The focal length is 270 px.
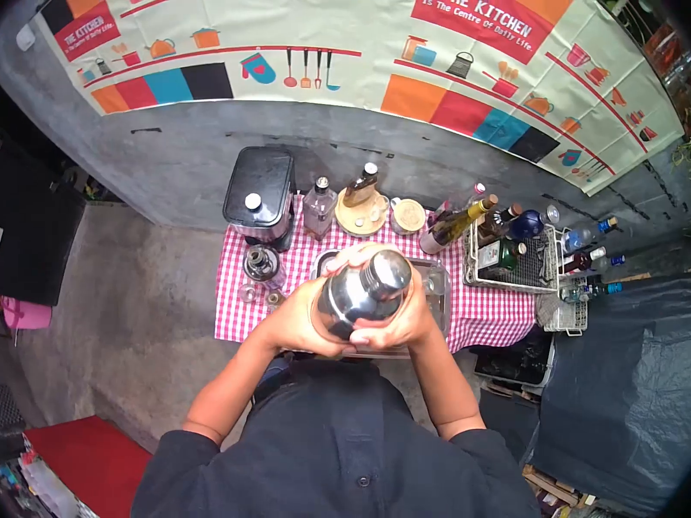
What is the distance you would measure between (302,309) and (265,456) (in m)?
0.17

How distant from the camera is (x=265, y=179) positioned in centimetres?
55.4

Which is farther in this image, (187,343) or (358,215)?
(187,343)

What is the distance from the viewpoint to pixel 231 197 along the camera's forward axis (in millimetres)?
525

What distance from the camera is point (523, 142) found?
479 millimetres

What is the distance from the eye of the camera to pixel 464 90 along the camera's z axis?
387 millimetres

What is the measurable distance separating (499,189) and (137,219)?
2.00m

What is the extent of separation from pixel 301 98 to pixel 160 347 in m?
1.55

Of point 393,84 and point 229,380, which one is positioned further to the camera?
point 393,84

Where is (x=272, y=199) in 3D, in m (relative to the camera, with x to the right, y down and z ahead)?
(-0.156, -0.129, 0.548)

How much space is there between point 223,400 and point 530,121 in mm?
752

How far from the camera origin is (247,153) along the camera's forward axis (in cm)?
56.8

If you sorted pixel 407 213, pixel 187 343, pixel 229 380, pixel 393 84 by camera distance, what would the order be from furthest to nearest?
pixel 187 343 → pixel 407 213 → pixel 393 84 → pixel 229 380

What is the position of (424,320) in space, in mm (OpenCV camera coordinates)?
(86, 66, 275)

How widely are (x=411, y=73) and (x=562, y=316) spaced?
1.04 meters

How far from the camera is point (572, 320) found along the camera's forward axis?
2.640 feet

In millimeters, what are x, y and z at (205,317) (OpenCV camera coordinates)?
(-791, 331, 1333)

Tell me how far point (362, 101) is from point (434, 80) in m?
0.15

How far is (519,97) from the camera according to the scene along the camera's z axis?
35.8cm

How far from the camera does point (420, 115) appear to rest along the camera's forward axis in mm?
484

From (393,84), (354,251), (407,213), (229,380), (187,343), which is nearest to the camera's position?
(354,251)

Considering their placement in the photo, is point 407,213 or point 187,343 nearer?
point 407,213

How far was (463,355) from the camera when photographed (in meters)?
1.49
